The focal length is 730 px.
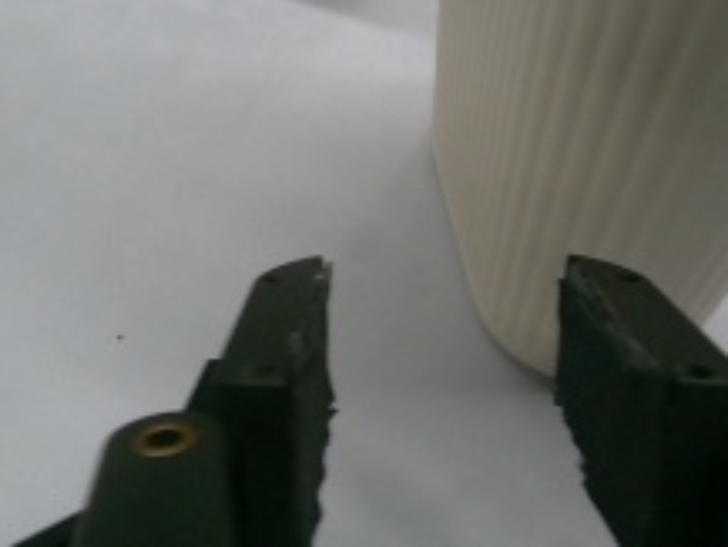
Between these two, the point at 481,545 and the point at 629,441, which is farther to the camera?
the point at 481,545

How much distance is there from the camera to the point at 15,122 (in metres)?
0.216

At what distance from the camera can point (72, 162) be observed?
8.14 inches

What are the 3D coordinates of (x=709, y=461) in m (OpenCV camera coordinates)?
(0.035, 0.019, 0.072)

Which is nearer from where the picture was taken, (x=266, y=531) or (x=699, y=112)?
(x=266, y=531)

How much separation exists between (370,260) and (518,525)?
7.2 centimetres

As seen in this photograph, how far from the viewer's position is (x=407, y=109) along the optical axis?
0.212 metres

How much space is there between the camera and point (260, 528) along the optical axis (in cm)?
7.7

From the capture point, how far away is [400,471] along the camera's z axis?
156mm

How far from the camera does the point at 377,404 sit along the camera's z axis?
0.165 metres

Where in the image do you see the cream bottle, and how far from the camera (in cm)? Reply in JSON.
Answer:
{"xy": [696, 88], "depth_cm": 9.8}

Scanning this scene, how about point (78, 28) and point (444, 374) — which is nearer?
point (444, 374)

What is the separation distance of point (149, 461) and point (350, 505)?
94 mm

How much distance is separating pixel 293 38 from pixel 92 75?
6.3cm

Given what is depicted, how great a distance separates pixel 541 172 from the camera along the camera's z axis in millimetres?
123

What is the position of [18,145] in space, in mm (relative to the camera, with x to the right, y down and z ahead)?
(-99, -37, 211)

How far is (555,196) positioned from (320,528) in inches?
3.31

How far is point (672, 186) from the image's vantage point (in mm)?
112
